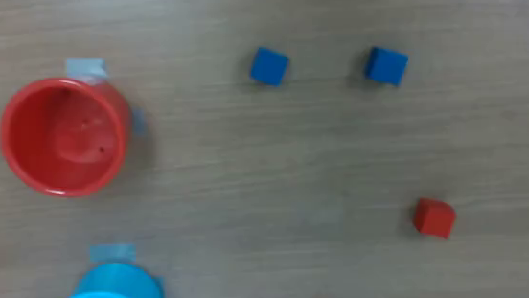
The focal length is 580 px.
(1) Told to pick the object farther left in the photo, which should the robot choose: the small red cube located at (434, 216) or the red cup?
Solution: the red cup
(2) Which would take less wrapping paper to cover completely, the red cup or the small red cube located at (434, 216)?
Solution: the small red cube
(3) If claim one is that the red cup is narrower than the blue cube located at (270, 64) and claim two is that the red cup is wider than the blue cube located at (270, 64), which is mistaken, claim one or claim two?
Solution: claim one
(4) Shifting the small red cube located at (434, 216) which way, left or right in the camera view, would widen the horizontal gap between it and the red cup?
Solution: right
